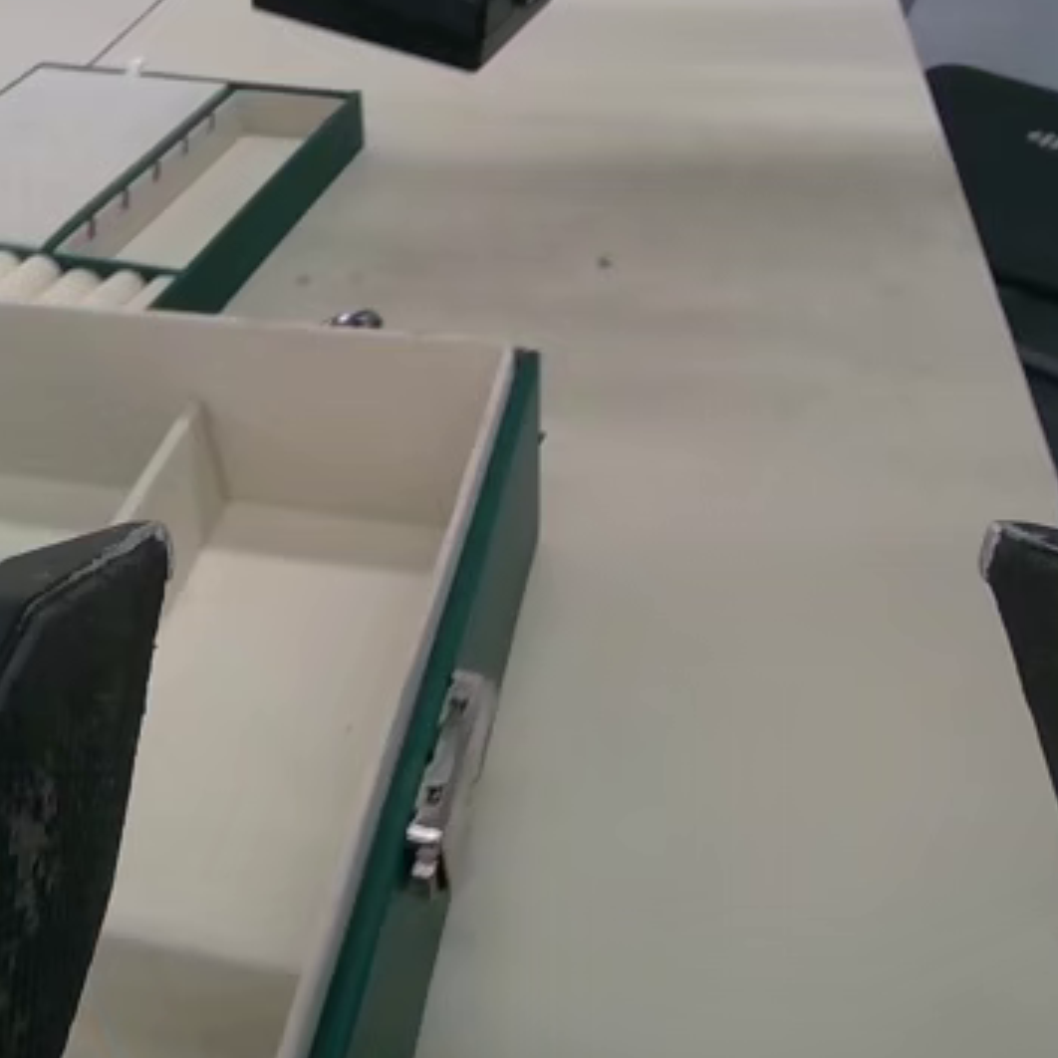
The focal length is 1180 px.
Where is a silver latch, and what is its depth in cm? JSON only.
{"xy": [437, 823], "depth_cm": 17.2}
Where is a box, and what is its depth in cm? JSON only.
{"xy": [94, 186], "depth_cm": 41.9}
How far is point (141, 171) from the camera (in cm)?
42.8
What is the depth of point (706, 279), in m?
0.39
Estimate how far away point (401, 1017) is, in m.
0.18
